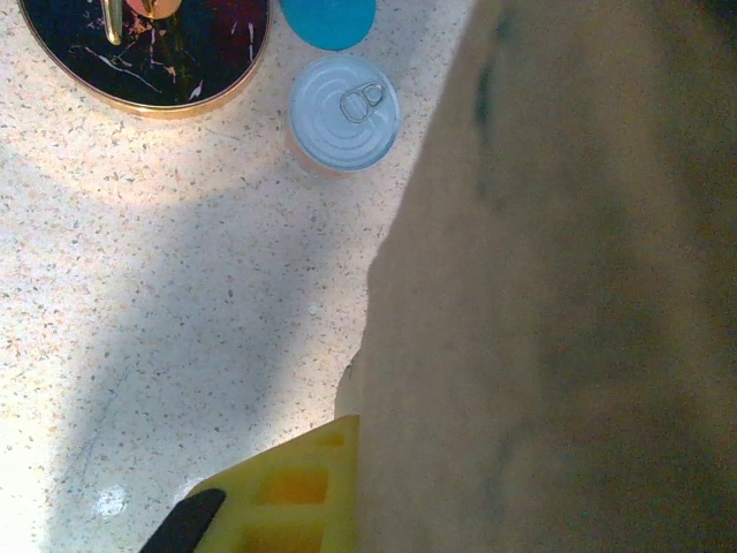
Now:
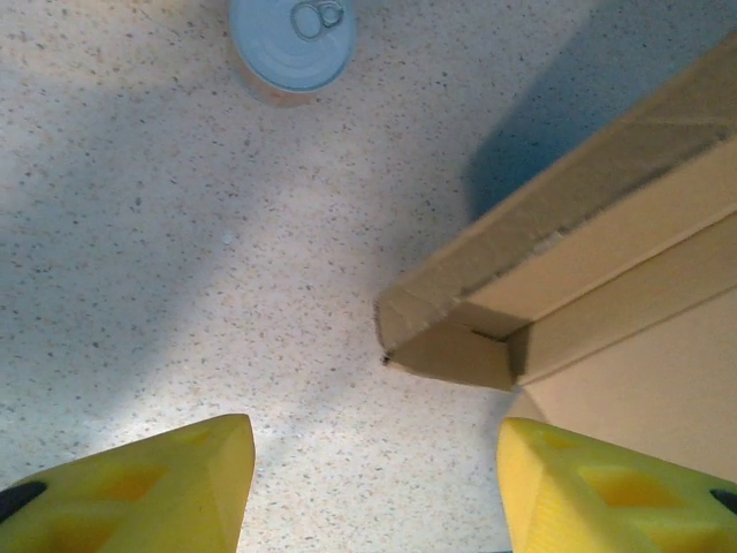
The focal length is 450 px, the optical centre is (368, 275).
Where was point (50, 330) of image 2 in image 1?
[176, 424]
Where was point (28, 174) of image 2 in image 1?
[137, 291]
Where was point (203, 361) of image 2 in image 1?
[311, 425]
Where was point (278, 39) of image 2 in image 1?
[332, 128]
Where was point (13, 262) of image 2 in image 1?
[137, 370]
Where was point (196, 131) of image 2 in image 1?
[268, 220]
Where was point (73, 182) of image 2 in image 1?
[174, 289]
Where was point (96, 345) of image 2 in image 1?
[217, 429]
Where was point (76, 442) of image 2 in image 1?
hidden
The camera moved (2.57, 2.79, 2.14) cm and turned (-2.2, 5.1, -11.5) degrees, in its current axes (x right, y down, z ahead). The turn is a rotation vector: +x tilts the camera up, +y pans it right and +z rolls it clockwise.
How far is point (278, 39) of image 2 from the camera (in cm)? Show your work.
Match in image 1: (332, 128)
Lens distortion: small
Without the rotation = (332, 128) rotated by (2.2, -5.1, 11.5) degrees = (323, 99)
Parallax in y = 99 - 39 = 60 px
Pixels from centre = 99 - 275 = -176 px
Depth = (focal length · move down - pixels from centre · move ahead) / parallax = (450 · 2.79 - (-176) · 2.14) / 60 = (1255.5 - (-376.64)) / 60 = 1632.14 / 60 = 27.2 cm
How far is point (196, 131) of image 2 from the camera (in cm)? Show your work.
Match in image 1: (268, 220)
Lens distortion: small
Without the rotation = (268, 220) rotated by (2.2, -5.1, 11.5) degrees = (240, 177)
Parallax in y = 177 - 131 = 46 px
Pixels from centre = 177 - 275 = -98 px
Depth = (focal length · move down - pixels from centre · move ahead) / parallax = (450 · 2.79 - (-98) · 2.14) / 46 = (1255.5 - (-209.72)) / 46 = 1465.22 / 46 = 31.9 cm
